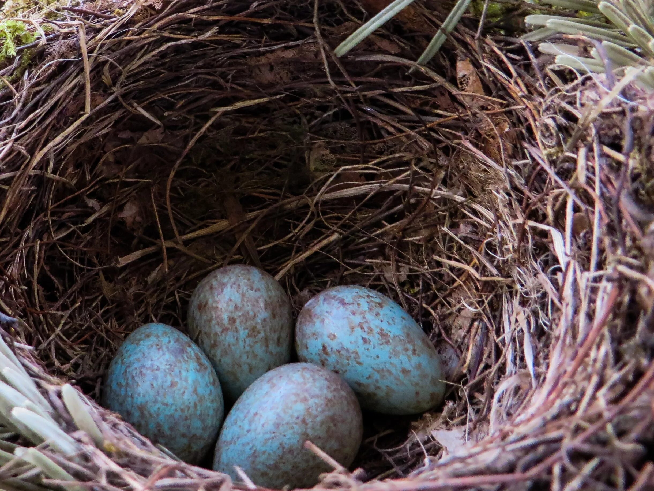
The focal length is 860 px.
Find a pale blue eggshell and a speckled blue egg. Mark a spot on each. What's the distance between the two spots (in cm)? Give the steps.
Pale blue eggshell: pixel (371, 349), depth ≈ 16.0 cm
Speckled blue egg: pixel (289, 427), depth ≈ 14.4 cm
Gap across the image ≈ 1.9 cm
Depth gap = 16.0 - 14.4 = 1.6 cm
Total distance = √(gap across the image² + depth gap²) = √(1.9² + 1.6²) = 2.5 cm
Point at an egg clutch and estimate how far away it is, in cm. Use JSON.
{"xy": [267, 381], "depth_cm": 15.4}
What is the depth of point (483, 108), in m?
0.16
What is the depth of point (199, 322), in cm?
17.2
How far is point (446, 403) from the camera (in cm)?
16.1
